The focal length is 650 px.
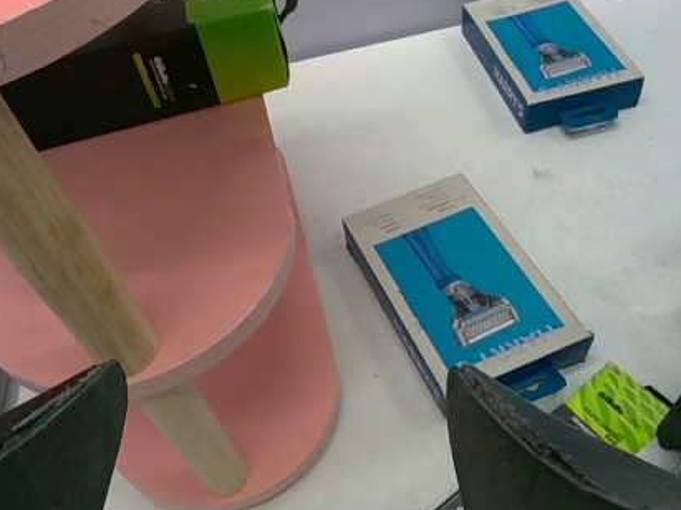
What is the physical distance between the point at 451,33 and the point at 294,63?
183 mm

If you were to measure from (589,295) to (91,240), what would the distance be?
39.6 cm

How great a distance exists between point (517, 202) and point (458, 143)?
0.096 m

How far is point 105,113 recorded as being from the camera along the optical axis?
396mm

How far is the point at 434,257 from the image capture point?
0.517m

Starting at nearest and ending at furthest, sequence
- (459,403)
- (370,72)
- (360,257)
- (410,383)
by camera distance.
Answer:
(459,403)
(410,383)
(360,257)
(370,72)

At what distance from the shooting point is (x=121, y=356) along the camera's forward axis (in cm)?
27.7

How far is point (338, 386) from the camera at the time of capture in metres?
0.489

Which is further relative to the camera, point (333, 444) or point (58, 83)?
point (333, 444)

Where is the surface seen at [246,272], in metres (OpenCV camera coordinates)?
(-0.047, 0.009, 0.319)

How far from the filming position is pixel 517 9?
719 mm

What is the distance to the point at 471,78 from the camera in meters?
0.707

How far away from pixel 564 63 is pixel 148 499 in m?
0.540

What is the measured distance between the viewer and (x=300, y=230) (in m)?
0.571

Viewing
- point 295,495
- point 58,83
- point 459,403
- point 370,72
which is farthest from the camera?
point 370,72

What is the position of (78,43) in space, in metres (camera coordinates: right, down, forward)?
(-0.073, -0.059, 0.181)

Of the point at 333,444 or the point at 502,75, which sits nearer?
the point at 333,444

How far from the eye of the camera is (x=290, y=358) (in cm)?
47.9

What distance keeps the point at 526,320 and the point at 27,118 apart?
35.4 cm

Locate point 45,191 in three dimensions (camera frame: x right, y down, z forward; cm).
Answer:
(-9.8, -2.1, 21.3)

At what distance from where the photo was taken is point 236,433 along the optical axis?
0.444 m

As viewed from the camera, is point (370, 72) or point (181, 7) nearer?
point (181, 7)

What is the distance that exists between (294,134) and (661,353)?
1.328 feet
